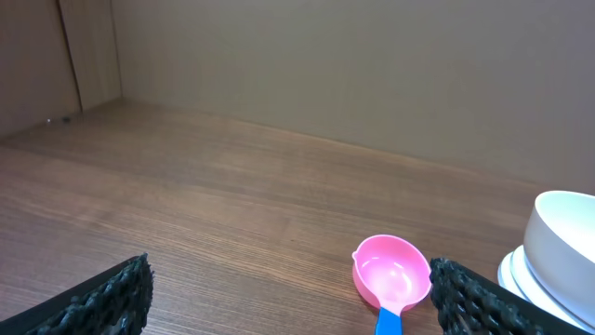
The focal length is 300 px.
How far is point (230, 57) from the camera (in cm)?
59.4
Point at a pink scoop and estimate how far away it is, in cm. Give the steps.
Location: (391, 266)
Edge pixels: (375, 235), (406, 309)
Span in the image = √((406 - 375)² + (309 - 235)²) = 80 px
Actual span ≈ 7.7 cm
Distance = focal length · actual span / span in the image = 300 · 7.7 / 80 = 28.9 cm
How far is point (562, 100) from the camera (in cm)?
50.8
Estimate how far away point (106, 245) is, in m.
0.308
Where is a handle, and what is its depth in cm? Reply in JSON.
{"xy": [389, 320], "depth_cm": 24.8}
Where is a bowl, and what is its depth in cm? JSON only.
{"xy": [569, 206], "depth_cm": 33.2}
